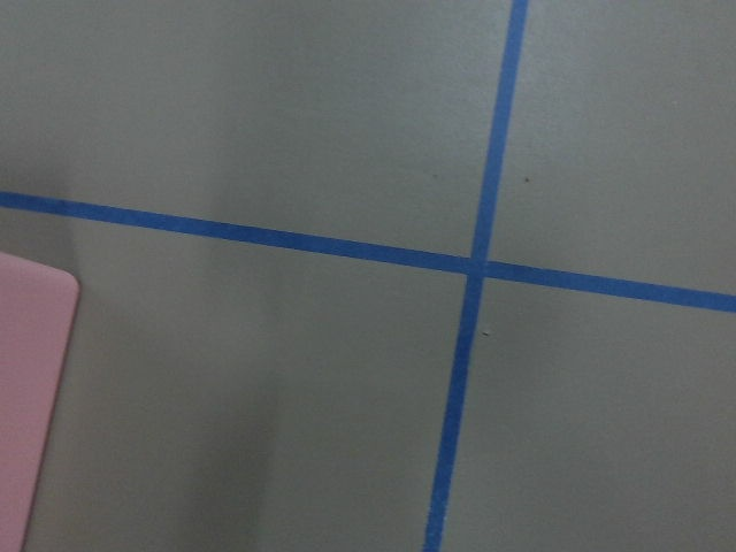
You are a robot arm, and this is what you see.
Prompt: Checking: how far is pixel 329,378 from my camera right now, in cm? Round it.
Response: 31 centimeters

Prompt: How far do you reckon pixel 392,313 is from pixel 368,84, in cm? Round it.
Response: 14 centimeters

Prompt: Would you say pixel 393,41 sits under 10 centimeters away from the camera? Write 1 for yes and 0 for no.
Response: 0

